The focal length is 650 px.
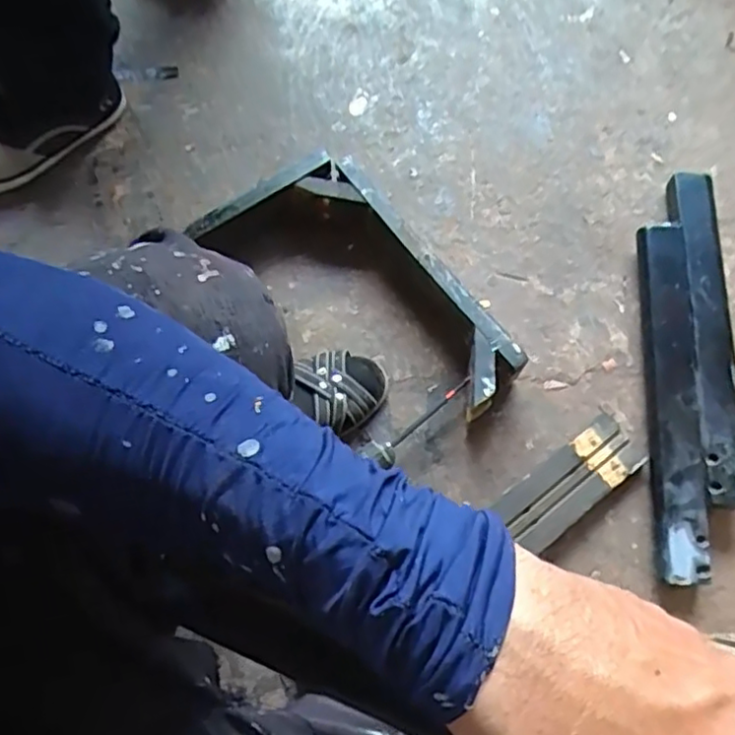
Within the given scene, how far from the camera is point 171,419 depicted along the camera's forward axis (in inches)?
7.91

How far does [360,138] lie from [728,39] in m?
0.579

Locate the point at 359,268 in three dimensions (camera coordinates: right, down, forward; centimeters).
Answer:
(-1.1, -12.9, 84.6)

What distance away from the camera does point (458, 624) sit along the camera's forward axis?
0.550 feet

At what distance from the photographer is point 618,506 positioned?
740 millimetres

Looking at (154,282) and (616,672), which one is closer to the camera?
(616,672)

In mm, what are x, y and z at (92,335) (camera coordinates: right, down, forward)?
(-92, -11, 215)

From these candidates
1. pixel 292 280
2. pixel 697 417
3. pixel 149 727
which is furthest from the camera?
pixel 292 280

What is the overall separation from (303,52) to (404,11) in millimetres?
170

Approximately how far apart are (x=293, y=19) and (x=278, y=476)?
100.0 cm

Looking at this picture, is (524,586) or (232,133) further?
(232,133)

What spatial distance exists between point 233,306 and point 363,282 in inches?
21.19

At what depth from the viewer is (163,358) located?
8.45 inches

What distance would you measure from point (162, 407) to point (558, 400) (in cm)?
64.8

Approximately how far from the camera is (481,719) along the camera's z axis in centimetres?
16.7

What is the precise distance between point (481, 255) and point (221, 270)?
0.576m

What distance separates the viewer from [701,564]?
70.1 centimetres

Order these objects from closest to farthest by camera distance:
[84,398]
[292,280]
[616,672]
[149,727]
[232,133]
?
[616,672], [84,398], [149,727], [292,280], [232,133]

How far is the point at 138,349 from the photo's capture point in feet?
0.708

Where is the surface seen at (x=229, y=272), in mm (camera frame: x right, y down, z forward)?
(-69, -47, 322)

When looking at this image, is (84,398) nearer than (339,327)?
Yes

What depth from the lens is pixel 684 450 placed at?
726 mm

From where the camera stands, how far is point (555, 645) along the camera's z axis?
0.568 feet
